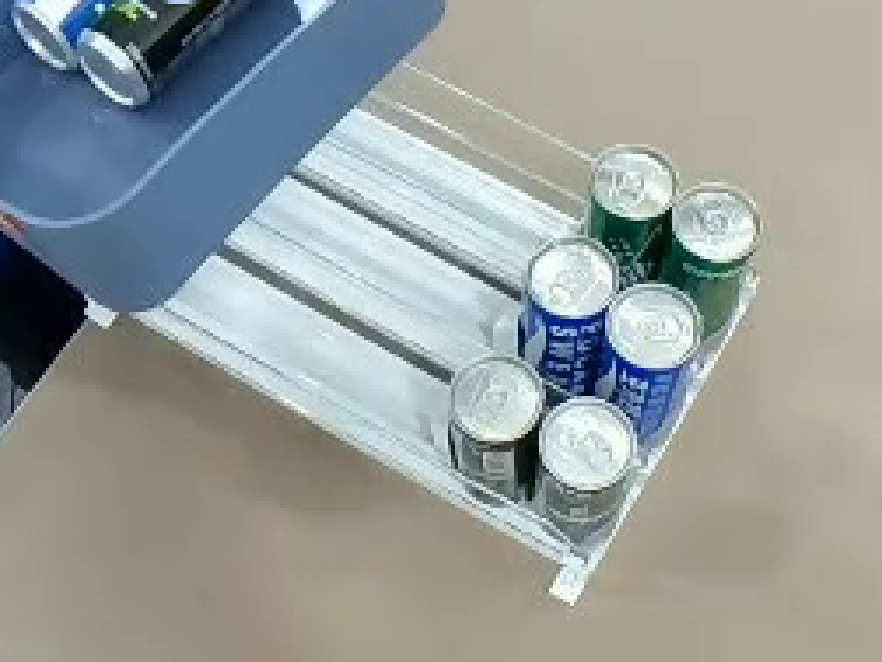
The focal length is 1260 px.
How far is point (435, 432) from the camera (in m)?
0.79
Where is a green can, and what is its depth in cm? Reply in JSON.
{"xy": [715, 222], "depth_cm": 70.1}
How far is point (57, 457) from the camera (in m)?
0.77
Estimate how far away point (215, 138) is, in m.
0.54
